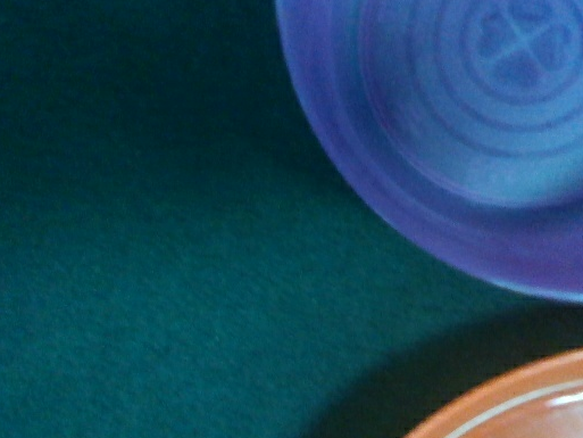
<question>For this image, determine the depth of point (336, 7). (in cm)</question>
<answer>17.6 cm</answer>
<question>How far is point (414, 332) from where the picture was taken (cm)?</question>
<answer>17.6 cm</answer>
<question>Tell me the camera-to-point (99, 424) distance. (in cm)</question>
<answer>17.8 cm</answer>
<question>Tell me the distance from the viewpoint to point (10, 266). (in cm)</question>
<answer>17.9 cm</answer>
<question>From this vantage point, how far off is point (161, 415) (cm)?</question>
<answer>17.8 cm</answer>
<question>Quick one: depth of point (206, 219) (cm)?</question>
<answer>17.8 cm</answer>
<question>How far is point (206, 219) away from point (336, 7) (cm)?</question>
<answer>6.3 cm</answer>
